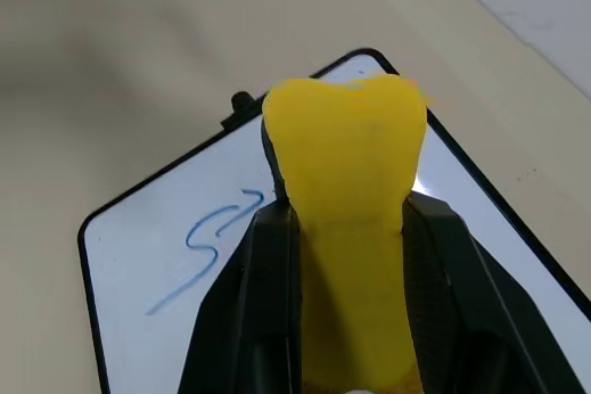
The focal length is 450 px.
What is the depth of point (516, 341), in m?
0.062
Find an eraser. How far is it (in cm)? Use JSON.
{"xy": [346, 204], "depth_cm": 9.4}
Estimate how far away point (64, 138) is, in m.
0.302
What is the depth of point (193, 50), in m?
0.400
